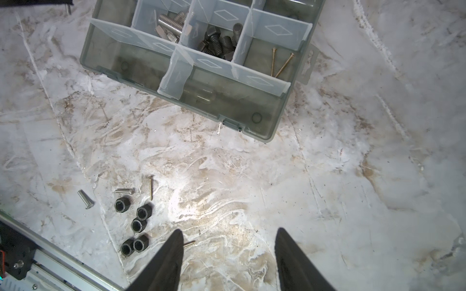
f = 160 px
If the image were rotated 90 degrees clockwise, would the brass screw near x=292, y=56 be below or above the separate nut near x=141, y=243? Below
Suppose the silver screw near x=89, y=204 and the brass screw near x=292, y=56 trade spots. Would the silver screw near x=89, y=204 then be the one farther left in the image? No
To keep the silver screw near x=89, y=204 in view, which half of the photo should you cover, the right or left? Right
If you cropped rows off the top of the photo one at a time, which of the brass screw near x=292, y=56 or the separate nut near x=141, y=243 would disappear first? The brass screw
Cutting away the image from the top down, is the separate nut near x=141, y=243 gone before the brass screw near x=292, y=56? No
